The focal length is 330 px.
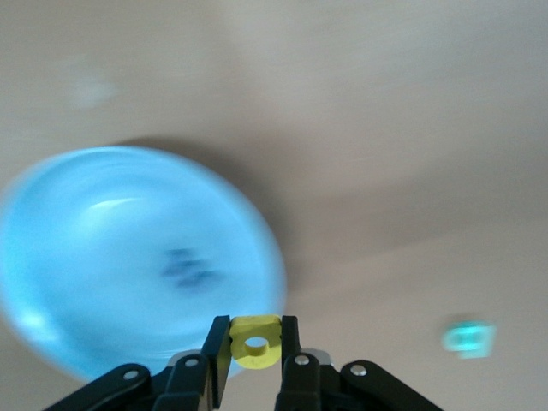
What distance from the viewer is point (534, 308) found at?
0.259 m

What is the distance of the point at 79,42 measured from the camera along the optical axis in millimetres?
203

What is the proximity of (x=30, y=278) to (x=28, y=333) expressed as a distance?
4.3 centimetres

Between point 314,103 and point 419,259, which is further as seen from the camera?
point 419,259

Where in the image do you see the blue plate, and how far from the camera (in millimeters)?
(189, 267), 247 millimeters

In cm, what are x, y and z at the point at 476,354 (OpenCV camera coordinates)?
(16.6, 12.1, 27.4)

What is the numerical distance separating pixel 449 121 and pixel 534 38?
64 mm

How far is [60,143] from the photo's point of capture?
0.224m

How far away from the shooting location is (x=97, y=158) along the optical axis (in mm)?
210

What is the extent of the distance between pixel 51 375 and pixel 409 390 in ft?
1.054

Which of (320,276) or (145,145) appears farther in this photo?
(320,276)

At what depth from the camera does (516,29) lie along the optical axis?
0.645ft

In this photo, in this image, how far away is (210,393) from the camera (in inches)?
4.66

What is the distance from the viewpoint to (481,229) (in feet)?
0.782

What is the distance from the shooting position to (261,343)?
0.151 meters

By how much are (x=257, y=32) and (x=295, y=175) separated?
0.092 meters

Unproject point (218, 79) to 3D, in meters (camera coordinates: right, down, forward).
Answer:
(-0.037, -0.082, 0.209)
